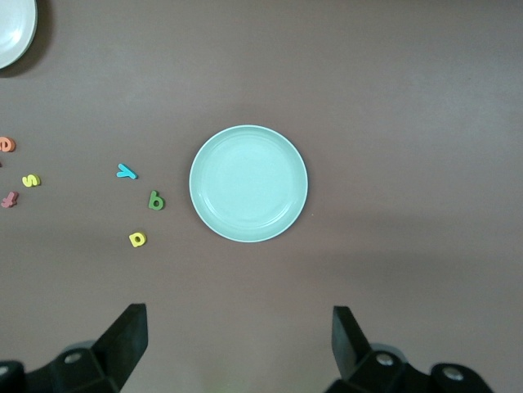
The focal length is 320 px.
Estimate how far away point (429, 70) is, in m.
0.518
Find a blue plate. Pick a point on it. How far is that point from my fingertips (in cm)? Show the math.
Where the fingertips would meet: pixel (242, 313), depth ≈ 16.4 cm
Blue plate: pixel (248, 179), depth ≈ 55.1 cm
Forward = object depth − fingertip depth = 55.1 − 16.4 = 38.7 cm
Right of the fingertips ≈ -1.6 cm
Down from the fingertips ≈ -9.1 cm
Total distance = √(forward² + right² + down²) = √(38.7² + (-1.6)² + (-9.1)²) = 39.8 cm
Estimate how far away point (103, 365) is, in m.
0.112
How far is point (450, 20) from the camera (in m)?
0.504
